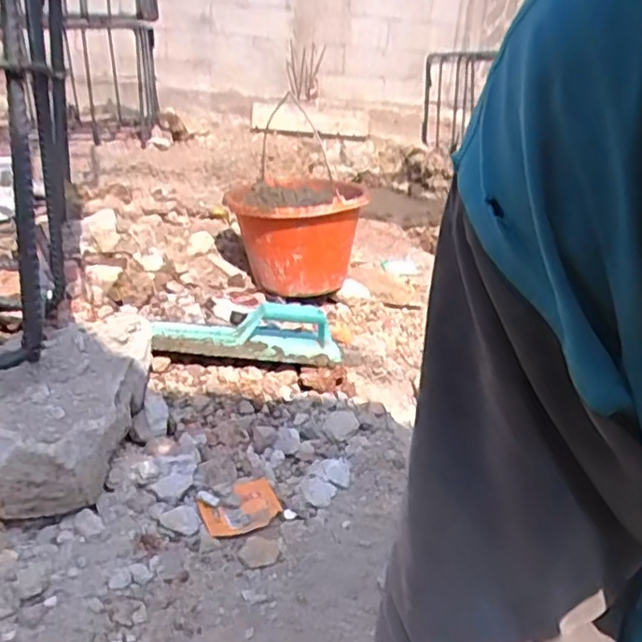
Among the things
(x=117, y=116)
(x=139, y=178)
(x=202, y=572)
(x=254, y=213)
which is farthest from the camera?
(x=117, y=116)

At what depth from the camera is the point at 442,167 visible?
2.571 metres

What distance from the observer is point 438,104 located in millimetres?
2670

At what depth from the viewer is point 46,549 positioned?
569 mm

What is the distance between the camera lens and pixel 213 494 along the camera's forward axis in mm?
668

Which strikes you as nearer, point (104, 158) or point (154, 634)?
point (154, 634)

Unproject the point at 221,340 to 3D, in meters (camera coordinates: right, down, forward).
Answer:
(-0.130, 0.025, 0.842)

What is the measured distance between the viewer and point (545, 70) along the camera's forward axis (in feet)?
0.596

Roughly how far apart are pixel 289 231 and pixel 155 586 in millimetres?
545

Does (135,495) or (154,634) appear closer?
(154,634)

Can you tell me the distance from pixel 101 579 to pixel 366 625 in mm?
231

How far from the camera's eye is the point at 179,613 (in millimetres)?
540

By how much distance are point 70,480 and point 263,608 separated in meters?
0.205

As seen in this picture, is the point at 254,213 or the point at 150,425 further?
the point at 254,213

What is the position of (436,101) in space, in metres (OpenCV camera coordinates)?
(0.479, -0.914, 2.668)

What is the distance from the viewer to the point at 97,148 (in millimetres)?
2119

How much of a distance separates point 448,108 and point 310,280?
1.984 meters

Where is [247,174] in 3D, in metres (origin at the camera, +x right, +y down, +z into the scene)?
(-0.259, -0.517, 2.272)

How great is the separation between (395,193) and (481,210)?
248.4 cm

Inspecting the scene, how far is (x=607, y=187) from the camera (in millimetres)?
179

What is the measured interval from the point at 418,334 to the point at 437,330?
0.829m

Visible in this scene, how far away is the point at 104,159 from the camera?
6.869ft

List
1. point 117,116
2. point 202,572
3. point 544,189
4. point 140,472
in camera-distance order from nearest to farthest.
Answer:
point 544,189
point 202,572
point 140,472
point 117,116
